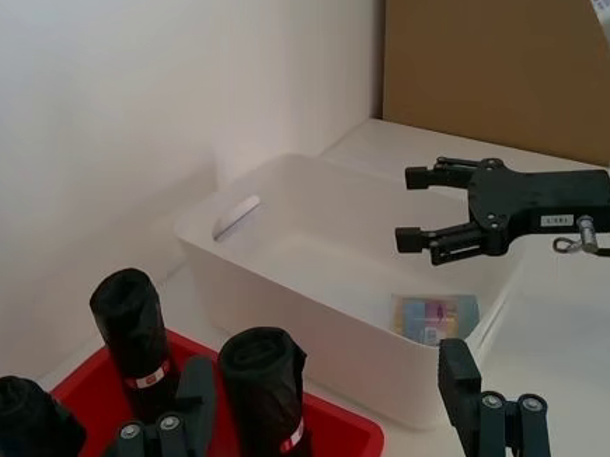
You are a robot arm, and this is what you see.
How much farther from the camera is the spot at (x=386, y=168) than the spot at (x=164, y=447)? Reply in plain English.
679 mm behind.

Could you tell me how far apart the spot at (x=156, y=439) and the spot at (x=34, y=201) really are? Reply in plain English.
Looks like 376 mm.

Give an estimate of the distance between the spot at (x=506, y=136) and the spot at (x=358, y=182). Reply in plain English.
About 384 mm apart.

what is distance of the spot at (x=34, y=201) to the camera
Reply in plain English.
About 477 mm.

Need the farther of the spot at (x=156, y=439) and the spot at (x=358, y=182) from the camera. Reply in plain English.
The farther one is the spot at (x=358, y=182).

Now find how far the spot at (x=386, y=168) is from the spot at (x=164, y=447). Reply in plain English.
Around 715 mm, point to point.

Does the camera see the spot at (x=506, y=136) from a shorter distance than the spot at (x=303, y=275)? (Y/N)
N

